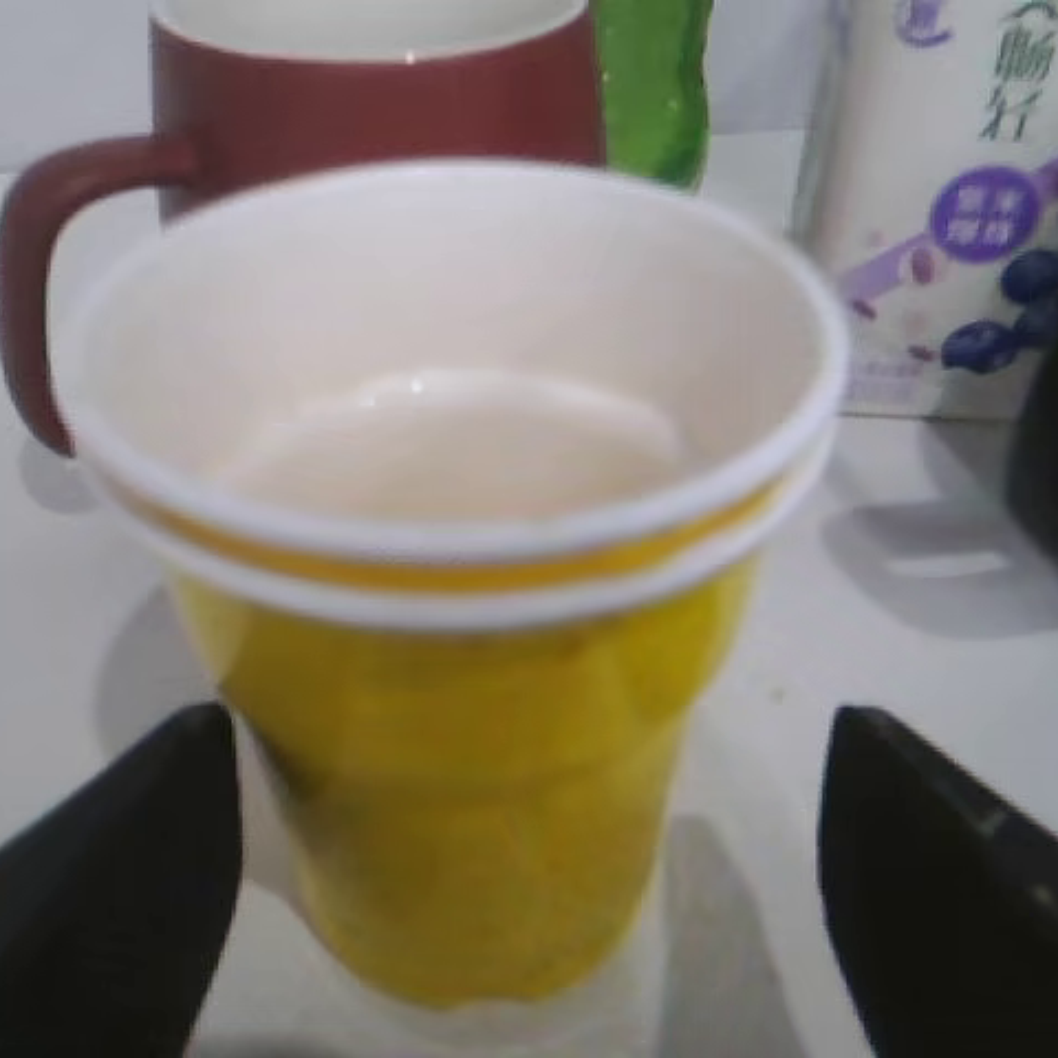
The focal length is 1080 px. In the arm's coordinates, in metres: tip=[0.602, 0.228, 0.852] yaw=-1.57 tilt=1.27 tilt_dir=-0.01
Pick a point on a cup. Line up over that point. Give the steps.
Cup: at (272, 89)
Spot straight below the gripper: (510, 929)
Error right in the picture ≈ -0.040 m
Error up in the picture ≈ 0.098 m
Picture right, in the arm's axes = (cos(yaw), sin(yaw)) = (cos(-1.57), sin(-1.57)) = (0.001, -1.000)
Picture up, in the arm's axes = (-sin(yaw), cos(yaw)) = (1.000, 0.001)
Move = error right × picture right + error up × picture up = -0.040 × (0.001, -1.000) + 0.098 × (1.000, 0.001) = (0.098, 0.040) m
New position = tip + move = (0.602, 0.228) + (0.098, 0.040) = (0.700, 0.268) m
Length of the move = √(0.098² + 0.040²) = 0.106 m
Lined up before moving (within 0.02 m)? 0.106 ≥ 0.02, so no
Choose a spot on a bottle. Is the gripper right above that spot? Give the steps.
Bottle: at (649, 38)
Spot straight below the gripper: (510, 929)
Error right in the picture ≈ 0.031 m
Error up in the picture ≈ 0.195 m
Picture right, in the arm's axes = (cos(yaw), sin(yaw)) = (cos(-1.57), sin(-1.57)) = (0.001, -1.000)
Picture up, in the arm's axes = (-sin(yaw), cos(yaw)) = (1.000, 0.001)
Move = error right × picture right + error up × picture up = 0.031 × (0.001, -1.000) + 0.195 × (1.000, 0.001) = (0.195, -0.031) m
New position = tip + move = (0.602, 0.228) + (0.195, -0.031) = (0.797, 0.197) m
Length of the move = √(0.195² + (-0.031)²) = 0.197 m
Lined up (within 0.02 m)? 0.197 ≥ 0.02, so no
